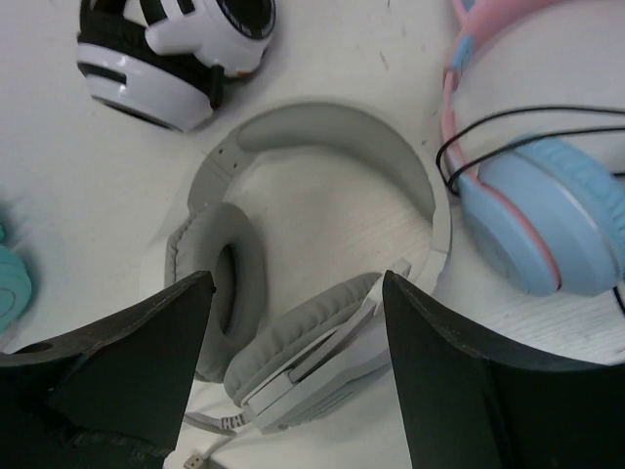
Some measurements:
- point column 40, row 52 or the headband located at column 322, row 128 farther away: point column 40, row 52
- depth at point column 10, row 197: 404 millimeters
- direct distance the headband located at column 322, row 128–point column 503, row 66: 125 millimeters
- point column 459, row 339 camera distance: 84 millimeters
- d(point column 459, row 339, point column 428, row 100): 225 millimeters
